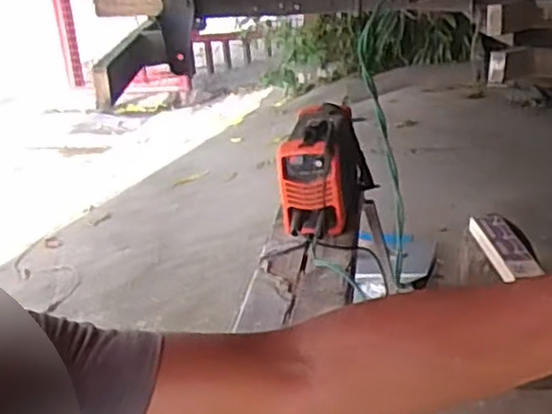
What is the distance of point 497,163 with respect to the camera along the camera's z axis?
9.356 ft

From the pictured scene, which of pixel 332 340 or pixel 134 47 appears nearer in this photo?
pixel 332 340

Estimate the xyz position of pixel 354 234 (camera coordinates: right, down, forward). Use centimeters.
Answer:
(14.7, 5.1, 130.3)

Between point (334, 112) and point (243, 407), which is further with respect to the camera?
point (334, 112)

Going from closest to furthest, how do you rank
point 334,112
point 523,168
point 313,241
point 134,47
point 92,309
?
point 313,241
point 334,112
point 134,47
point 92,309
point 523,168

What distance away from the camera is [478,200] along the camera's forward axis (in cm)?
248.2

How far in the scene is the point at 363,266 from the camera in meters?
1.25

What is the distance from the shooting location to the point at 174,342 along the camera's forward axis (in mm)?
484

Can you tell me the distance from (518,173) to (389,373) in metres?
2.45

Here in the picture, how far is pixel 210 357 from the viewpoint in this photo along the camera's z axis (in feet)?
1.57

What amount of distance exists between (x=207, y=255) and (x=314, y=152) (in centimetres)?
103.2

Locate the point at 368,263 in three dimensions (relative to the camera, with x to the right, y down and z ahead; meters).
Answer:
(0.169, 0.102, 1.270)

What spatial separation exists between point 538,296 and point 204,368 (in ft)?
0.73

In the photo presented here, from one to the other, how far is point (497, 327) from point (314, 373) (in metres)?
0.13

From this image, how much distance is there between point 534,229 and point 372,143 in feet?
2.92

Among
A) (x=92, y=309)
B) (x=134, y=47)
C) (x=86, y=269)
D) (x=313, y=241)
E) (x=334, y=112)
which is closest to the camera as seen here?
(x=313, y=241)

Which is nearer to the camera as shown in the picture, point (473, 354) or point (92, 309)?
point (473, 354)

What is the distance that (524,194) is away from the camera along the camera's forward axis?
253.6cm

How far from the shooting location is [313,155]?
1.20 metres

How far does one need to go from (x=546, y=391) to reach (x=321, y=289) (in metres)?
0.67

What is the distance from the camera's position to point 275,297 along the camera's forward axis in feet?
3.49

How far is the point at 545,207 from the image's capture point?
2.43 meters

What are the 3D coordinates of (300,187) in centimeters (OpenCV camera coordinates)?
(4.3, -3.4, 122.1)
